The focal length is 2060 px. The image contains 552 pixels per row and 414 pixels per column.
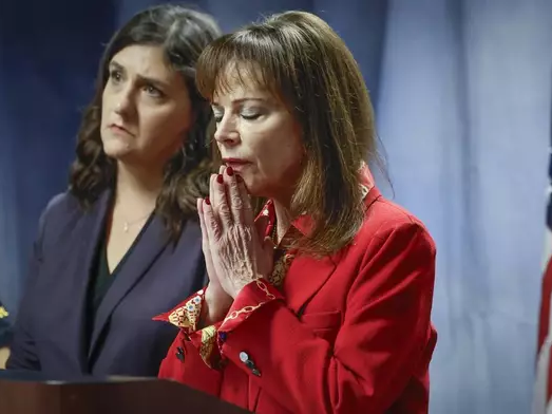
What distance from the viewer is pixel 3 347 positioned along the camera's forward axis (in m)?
5.92

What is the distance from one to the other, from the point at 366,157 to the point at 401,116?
84 cm

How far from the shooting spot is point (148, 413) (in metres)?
3.05

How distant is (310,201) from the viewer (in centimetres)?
437

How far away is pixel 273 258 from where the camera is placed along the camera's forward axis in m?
4.54

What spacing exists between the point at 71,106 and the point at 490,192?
1357 mm

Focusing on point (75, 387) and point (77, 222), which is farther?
point (77, 222)

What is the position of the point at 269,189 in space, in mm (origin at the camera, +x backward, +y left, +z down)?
(-4523, 14, -38)

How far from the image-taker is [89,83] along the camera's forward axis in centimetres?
587

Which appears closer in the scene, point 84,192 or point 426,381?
point 426,381

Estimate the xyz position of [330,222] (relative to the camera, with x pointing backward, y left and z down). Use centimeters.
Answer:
(-432, -12, 3)

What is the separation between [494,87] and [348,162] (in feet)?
3.01

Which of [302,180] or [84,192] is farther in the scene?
[84,192]

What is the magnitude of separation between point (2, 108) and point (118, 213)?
581mm

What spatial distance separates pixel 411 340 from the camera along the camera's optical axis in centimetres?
409

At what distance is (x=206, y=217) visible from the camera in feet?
14.8

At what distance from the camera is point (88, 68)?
5.89m

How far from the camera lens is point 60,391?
296 centimetres

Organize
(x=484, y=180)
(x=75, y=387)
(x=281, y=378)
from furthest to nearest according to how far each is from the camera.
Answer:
1. (x=484, y=180)
2. (x=281, y=378)
3. (x=75, y=387)

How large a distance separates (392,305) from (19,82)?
7.54ft

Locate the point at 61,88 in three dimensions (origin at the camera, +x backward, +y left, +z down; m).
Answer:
(-5.95, 0.62, -0.34)

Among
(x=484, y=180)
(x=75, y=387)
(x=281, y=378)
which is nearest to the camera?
(x=75, y=387)

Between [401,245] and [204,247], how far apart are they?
619 millimetres
